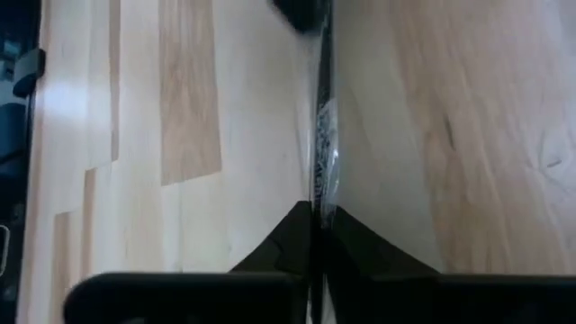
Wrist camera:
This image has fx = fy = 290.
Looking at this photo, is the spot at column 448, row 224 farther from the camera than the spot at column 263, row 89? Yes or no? No.
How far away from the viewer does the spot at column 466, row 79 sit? 92 mm.
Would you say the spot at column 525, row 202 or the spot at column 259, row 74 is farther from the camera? The spot at column 259, row 74.
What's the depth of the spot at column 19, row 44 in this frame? 294 mm.
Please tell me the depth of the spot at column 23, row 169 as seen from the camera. 266 mm.
